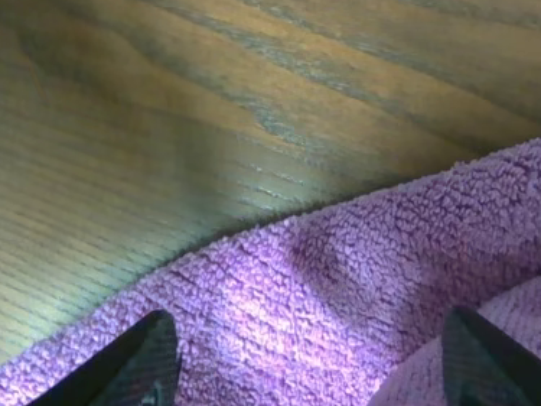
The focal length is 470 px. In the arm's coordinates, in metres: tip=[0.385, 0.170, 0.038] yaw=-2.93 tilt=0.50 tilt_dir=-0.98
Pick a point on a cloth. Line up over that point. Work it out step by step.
Cloth: at (310, 302)
Where the gripper would land: (327, 302)
Error right in the picture ≈ -0.004 m
Error up in the picture ≈ 0.000 m
Picture right, in the arm's axes = (cos(yaw), sin(yaw)) = (cos(-2.93), sin(-2.93)) = (-0.978, -0.210)
Picture up, in the arm's axes = (-sin(yaw), cos(yaw)) = (0.210, -0.978)
Move = error right · picture right + error up · picture up = -0.004 · (-0.978, -0.210) + 0.000 · (0.210, -0.978) = (0.004, 0.001) m
Target = tip + move = (0.385, 0.170) + (0.004, 0.001) = (0.389, 0.171) m
Length of the move = √(0.004² + 0.001²) = 0.004 m
Lined up to begin with (within 0.02 m)? 0.004 < 0.02, so yes
